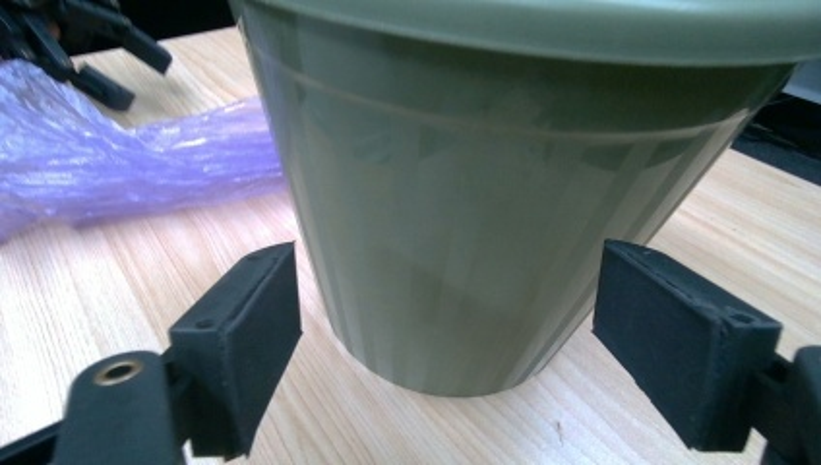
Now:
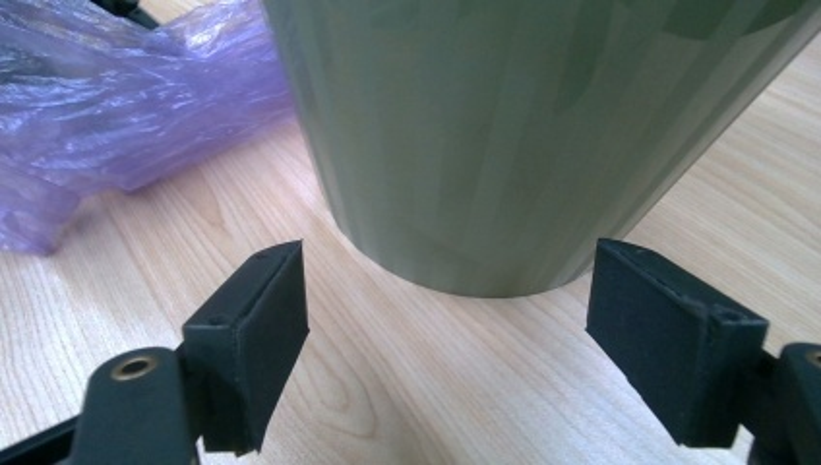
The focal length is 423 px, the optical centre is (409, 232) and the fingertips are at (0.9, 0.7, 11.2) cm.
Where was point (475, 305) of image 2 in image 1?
[441, 403]
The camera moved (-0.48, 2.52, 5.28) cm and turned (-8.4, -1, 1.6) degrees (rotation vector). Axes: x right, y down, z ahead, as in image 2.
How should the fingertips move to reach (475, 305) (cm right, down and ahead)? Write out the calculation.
In image 1: (441, 403)
Lens distortion: small
With the camera's turn undone = (441, 403) rotated by (8.4, 1, -1.6) degrees = (451, 334)
Shift in y = 334 - 305 = 29 px
Pixels from centre = 334 - 232 = 102 px
Depth = (focal length * move down - pixels from centre * move ahead) / shift = (423 * 2.52 - 102 * 5.28) / 29 = (1065.96 - 538.56) / 29 = 527.4 / 29 = 18.2 cm
Right of the camera = (x - centre x) * depth / focal length = (475 - 409) * 18.2 / 423 = 2.8 cm
Down from the camera = (y - centre y) * depth / focal length = (305 - 232) * 18.2 / 423 = 3.1 cm
Offset = (right, down, depth) - fingertips = (2.8, 3.1, 18.2) - (0.9, 0.7, 11.2) = (1.9, 2.4, 7.0) cm
Between the fingers? no
